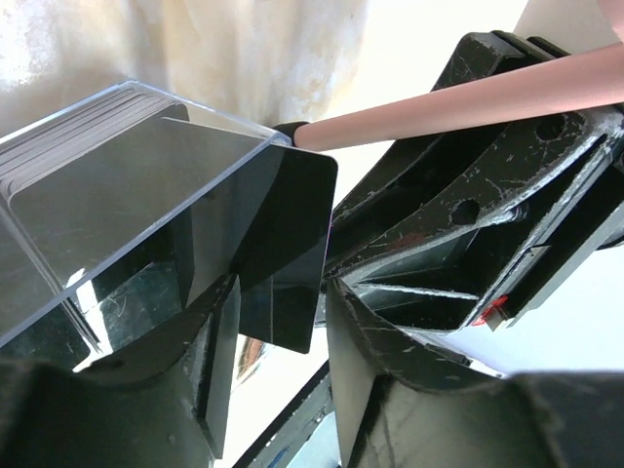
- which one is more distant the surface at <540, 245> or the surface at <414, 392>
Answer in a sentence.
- The surface at <540, 245> is the more distant one.
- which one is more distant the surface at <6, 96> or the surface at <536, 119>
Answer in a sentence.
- The surface at <536, 119> is the more distant one.
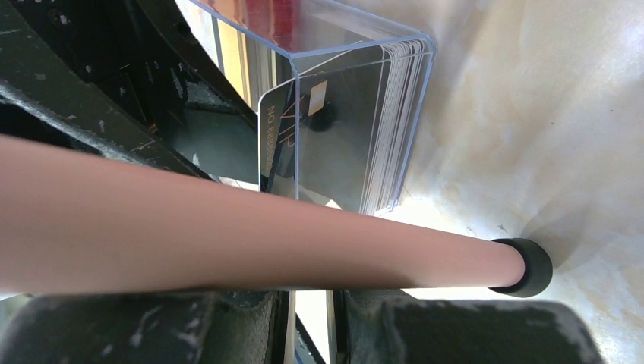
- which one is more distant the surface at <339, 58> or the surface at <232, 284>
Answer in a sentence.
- The surface at <339, 58> is the more distant one.
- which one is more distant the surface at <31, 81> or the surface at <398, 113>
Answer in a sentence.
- The surface at <398, 113> is the more distant one.
